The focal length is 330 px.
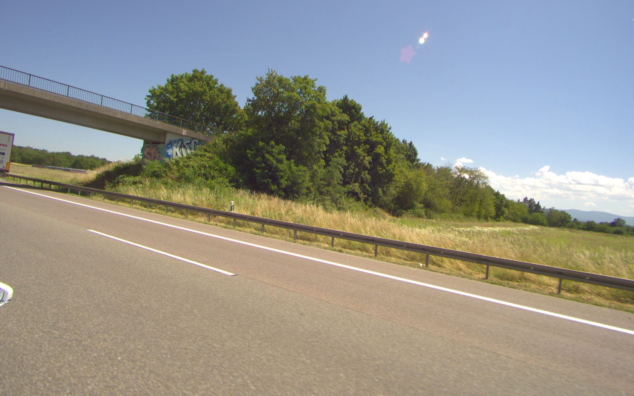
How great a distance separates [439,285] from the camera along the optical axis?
27.5ft

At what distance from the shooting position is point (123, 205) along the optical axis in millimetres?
23190

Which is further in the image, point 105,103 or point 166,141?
point 166,141

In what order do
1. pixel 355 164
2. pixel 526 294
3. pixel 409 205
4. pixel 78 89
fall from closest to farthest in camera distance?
1. pixel 526 294
2. pixel 78 89
3. pixel 355 164
4. pixel 409 205

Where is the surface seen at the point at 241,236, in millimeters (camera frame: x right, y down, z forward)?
(-3195, 1185, 13502)

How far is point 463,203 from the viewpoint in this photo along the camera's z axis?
259ft

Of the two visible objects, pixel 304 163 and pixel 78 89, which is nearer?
pixel 78 89

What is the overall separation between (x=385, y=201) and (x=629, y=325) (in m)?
40.1

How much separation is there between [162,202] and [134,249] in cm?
1350

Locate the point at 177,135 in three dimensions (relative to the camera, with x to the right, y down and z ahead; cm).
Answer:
(-1461, -716, 3381)

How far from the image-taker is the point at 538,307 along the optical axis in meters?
7.48

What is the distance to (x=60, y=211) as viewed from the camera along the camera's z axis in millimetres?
13575

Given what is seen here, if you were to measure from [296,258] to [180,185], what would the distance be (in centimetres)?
2182

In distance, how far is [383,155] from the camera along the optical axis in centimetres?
4492

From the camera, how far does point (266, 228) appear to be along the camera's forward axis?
59.8ft

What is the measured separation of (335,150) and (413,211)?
1803 centimetres

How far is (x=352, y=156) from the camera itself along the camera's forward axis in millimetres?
48707

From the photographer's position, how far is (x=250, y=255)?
9.16 m

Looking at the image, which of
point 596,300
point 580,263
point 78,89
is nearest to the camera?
point 596,300

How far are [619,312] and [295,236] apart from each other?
12.3 metres

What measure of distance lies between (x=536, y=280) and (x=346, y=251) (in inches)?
268

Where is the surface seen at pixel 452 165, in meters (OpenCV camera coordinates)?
(30.03, -9.03, 73.16)

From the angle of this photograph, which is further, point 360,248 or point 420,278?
point 360,248
